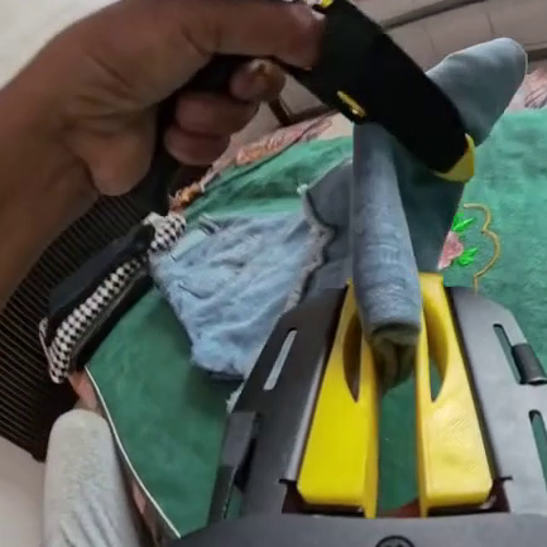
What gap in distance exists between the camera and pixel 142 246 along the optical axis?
4.082 feet

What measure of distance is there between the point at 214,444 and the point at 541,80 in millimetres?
1140

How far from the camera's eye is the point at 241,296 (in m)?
0.77

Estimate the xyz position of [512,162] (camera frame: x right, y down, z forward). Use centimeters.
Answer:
(41.8, -21.5, 53.4)

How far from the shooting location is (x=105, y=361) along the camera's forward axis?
3.603 ft

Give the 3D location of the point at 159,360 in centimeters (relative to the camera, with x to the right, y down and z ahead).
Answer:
(-28.0, 19.9, 85.8)

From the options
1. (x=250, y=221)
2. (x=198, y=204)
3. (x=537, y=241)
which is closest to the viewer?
(x=537, y=241)

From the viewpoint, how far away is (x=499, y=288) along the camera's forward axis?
0.40 metres

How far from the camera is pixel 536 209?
1.429ft

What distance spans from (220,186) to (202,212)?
0.15 meters

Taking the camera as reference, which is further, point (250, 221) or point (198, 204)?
point (198, 204)

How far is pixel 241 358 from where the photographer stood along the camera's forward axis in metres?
0.63

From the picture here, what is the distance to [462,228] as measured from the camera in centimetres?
49.4

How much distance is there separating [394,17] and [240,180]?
1.05m

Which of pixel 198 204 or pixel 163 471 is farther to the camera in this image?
pixel 198 204

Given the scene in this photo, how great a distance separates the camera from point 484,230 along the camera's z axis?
478 mm

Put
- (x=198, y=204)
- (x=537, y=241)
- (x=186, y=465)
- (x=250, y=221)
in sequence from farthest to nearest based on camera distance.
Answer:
1. (x=198, y=204)
2. (x=250, y=221)
3. (x=186, y=465)
4. (x=537, y=241)

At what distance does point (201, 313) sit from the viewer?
0.82 meters

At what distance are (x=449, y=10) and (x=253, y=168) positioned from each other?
109.6 centimetres

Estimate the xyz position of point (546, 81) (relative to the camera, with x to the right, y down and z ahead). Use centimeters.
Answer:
(67.1, -54.0, 68.1)

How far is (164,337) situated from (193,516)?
0.50m

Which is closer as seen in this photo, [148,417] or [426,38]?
[148,417]

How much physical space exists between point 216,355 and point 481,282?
0.48 meters
